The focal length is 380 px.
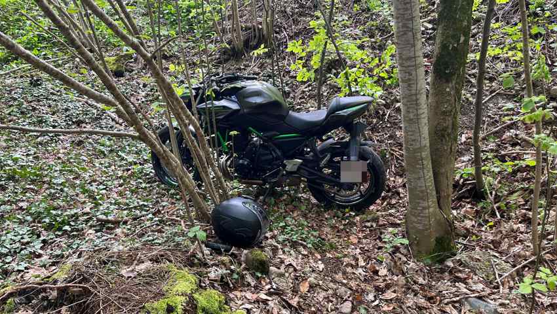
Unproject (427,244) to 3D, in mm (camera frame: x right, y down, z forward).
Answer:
(1249, 739, 3186)

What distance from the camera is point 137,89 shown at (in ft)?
24.9

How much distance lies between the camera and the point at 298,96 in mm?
6719

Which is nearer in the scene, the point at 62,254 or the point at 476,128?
the point at 62,254

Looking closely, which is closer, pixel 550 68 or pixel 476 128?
pixel 476 128

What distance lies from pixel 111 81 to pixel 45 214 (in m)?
1.90

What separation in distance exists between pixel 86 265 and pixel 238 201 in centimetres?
118

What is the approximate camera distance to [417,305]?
277 cm

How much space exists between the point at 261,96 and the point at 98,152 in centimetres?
263

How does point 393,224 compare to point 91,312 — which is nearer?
point 91,312

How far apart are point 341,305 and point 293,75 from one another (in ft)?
17.1

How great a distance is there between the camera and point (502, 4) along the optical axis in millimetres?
6523

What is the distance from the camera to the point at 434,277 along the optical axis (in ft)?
10.0

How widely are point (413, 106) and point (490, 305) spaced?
153cm

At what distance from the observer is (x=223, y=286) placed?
2.59 m

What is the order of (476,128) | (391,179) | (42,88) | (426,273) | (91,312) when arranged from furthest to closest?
(42,88) > (391,179) > (476,128) > (426,273) > (91,312)

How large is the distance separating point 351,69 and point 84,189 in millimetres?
4069

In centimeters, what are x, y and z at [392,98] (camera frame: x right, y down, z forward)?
(175, -90, 580)

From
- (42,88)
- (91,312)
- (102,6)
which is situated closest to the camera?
(91,312)

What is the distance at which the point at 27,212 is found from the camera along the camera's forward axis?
348cm

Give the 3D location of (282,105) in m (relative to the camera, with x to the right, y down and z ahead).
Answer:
(0.04, -0.57, 4.18)

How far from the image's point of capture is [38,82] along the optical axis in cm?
696

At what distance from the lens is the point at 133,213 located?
367 centimetres
